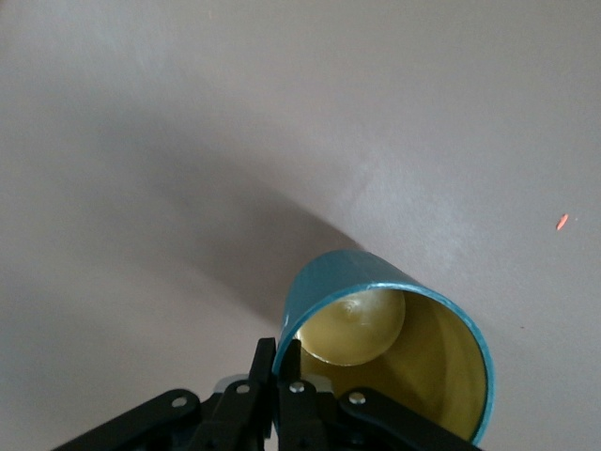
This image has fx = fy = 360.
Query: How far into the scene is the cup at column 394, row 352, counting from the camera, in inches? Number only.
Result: 8.4
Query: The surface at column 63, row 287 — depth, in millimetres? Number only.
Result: 266
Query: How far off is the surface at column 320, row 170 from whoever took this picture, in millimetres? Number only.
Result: 250
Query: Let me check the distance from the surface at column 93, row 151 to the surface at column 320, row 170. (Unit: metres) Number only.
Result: 0.160
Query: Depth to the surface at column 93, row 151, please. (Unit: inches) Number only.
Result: 10.0
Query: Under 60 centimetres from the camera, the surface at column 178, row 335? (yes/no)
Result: Yes.
